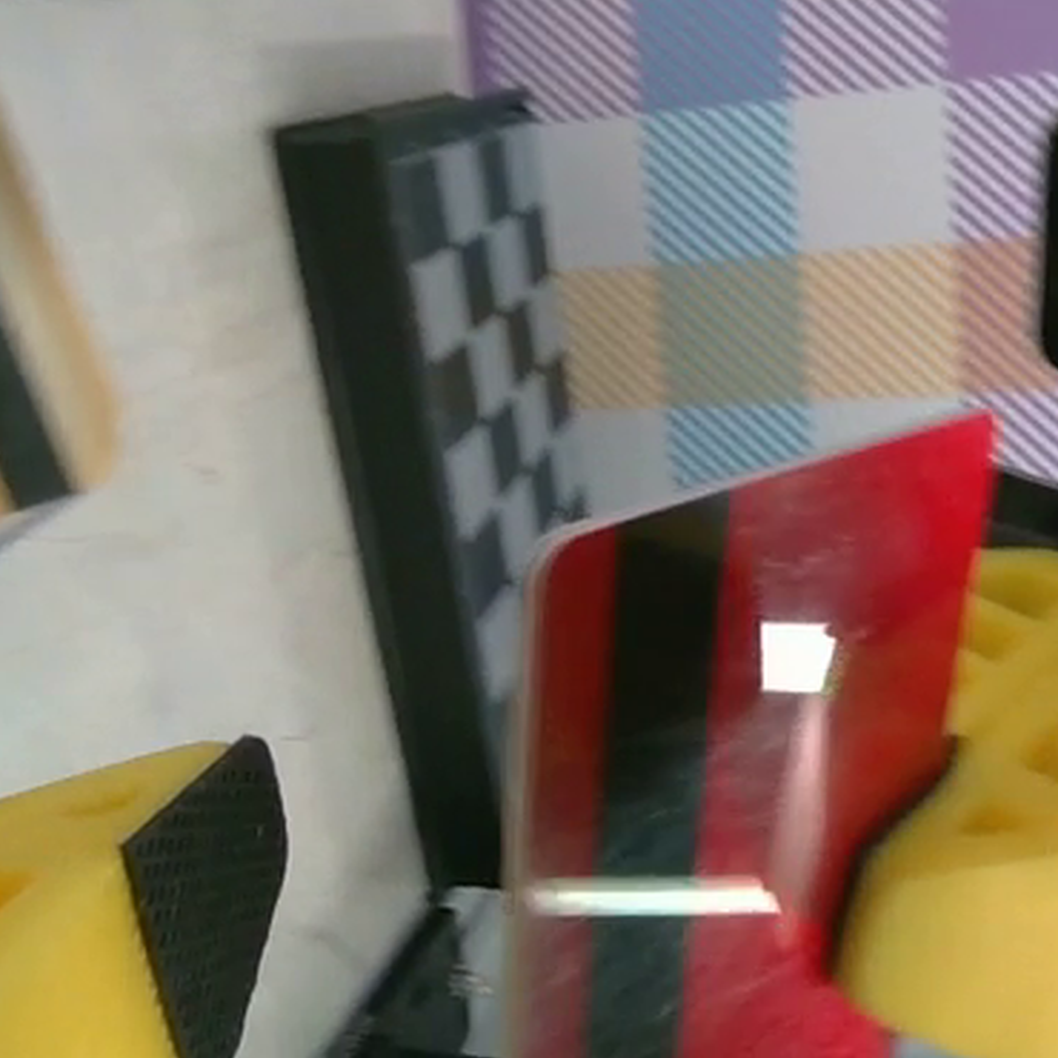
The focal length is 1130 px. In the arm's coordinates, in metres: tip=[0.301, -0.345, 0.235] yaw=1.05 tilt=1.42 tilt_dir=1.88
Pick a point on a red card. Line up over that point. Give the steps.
Red card: at (742, 747)
Where the gripper would land: (676, 802)
Offset right in the picture ≈ 0.000 m
Offset up in the picture ≈ 0.004 m
Picture right, in the arm's axes = (cos(yaw), sin(yaw)) = (cos(1.05), sin(1.05)) = (0.498, 0.867)
Picture up, in the arm's axes = (-sin(yaw), cos(yaw)) = (-0.867, 0.498)
Move = offset right × picture right + offset up × picture up = 0.000 × (0.498, 0.867) + 0.004 × (-0.867, 0.498) = (-0.003, 0.002) m
New position = tip + move = (0.301, -0.345) + (-0.003, 0.002) = (0.298, -0.343) m
Distance to move = √((-0.003)² + 0.002²) = 0.004 m
Lined up before moving (within 0.02 m)? 0.004 < 0.02, so yes
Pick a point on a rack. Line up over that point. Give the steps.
Rack: at (32, 290)
Where the gripper would land: (676, 802)
Offset right in the picture ≈ 0.063 m (measured in the arm's xy plane; from this camera angle, the point appears left of the landing spot)
Offset up in the picture ≈ 0.091 m
Picture right, in the arm's axes = (cos(yaw), sin(yaw)) = (cos(1.05), sin(1.05)) = (0.498, 0.867)
Picture up, in the arm's axes = (-sin(yaw), cos(yaw)) = (-0.867, 0.498)
Move = offset right × picture right + offset up × picture up = 0.063 × (0.498, 0.867) + 0.091 × (-0.867, 0.498) = (-0.048, 0.100) m
New position = tip + move = (0.301, -0.345) + (-0.048, 0.100) = (0.253, -0.245) m
Distance to move = √((-0.048)² + 0.100²) = 0.111 m
Lined up before moving (within 0.02 m)? 0.111 ≥ 0.02, so no
